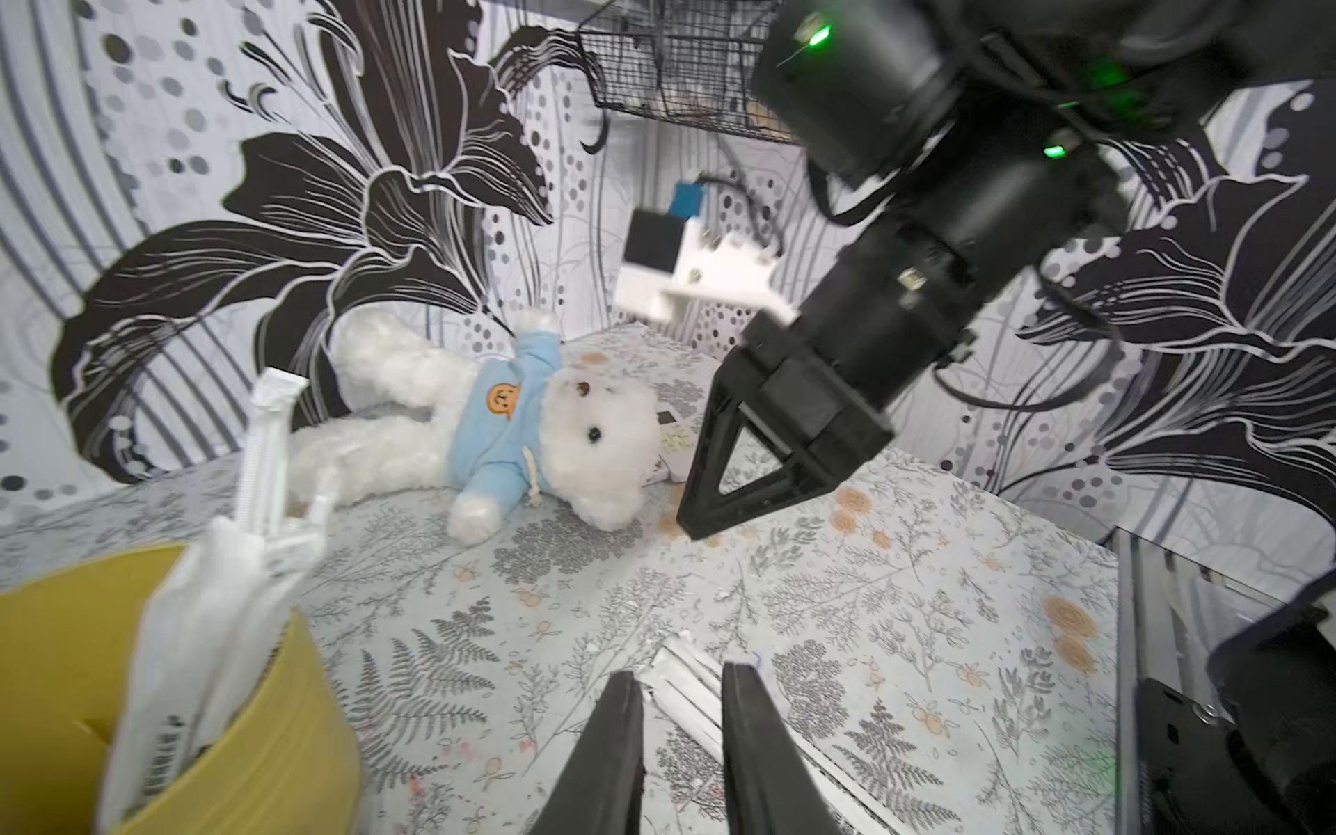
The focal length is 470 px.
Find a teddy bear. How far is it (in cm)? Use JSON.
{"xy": [536, 427], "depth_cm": 41.0}
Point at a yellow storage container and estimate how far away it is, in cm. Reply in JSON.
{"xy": [275, 778], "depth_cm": 16.1}
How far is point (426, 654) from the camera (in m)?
0.325
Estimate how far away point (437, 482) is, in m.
0.430
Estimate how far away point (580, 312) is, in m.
0.783
